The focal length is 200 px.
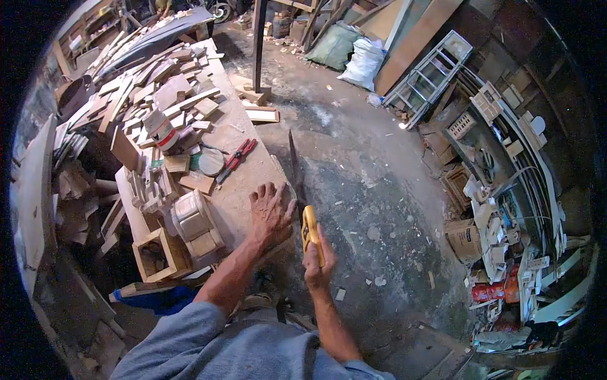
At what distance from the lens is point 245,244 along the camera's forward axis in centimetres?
41.7

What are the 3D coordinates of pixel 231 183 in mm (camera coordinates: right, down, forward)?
(-223, -37, 533)

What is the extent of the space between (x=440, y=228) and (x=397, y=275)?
2.445 ft

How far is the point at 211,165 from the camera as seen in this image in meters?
0.504

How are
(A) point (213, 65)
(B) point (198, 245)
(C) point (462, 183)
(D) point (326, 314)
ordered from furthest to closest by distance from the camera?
(C) point (462, 183) → (A) point (213, 65) → (B) point (198, 245) → (D) point (326, 314)

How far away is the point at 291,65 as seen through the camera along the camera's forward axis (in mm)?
2066

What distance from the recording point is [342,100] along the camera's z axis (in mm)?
2004

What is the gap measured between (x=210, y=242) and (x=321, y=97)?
1962 millimetres

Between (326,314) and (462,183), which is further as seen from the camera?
(462,183)

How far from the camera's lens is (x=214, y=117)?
1.907ft

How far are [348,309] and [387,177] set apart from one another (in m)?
1.256

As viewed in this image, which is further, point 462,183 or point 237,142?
point 462,183

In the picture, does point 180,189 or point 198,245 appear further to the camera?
point 180,189

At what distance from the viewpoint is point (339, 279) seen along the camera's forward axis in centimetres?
138.2

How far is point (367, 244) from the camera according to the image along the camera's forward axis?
1.516 metres

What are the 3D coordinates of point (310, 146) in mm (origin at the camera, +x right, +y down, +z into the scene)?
(20, -444, 1686)

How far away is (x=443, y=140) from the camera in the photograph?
1.753 m

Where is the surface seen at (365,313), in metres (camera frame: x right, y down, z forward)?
(0.460, 0.939, 1.307)

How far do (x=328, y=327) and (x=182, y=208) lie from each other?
0.443 m

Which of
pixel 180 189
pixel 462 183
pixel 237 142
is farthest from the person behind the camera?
pixel 462 183

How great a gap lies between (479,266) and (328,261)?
2.150 metres

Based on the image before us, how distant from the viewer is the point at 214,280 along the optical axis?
0.312 meters

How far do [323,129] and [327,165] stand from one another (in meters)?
0.393
